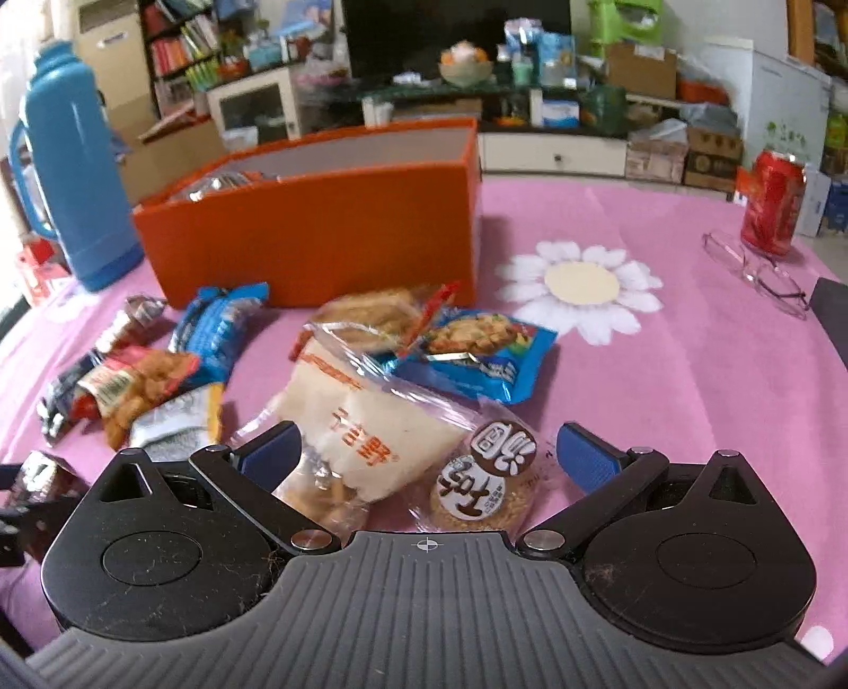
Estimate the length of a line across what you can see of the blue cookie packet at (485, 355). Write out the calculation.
True span ≈ 6.4 cm
Edges: (422, 338), (538, 371)
Span in pixels = √((538 - 422)² + (371 - 338)²) = 121 px
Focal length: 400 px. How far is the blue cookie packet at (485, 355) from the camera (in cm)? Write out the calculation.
Depth = focal length × true span / span in pixels = 400 × 6.4 / 121 = 21.2 cm
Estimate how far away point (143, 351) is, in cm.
22.0
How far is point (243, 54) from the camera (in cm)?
140.2
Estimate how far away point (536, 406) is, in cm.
20.6
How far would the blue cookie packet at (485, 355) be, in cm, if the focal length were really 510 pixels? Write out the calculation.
Depth = focal length × true span / span in pixels = 510 × 6.4 / 121 = 27.0 cm
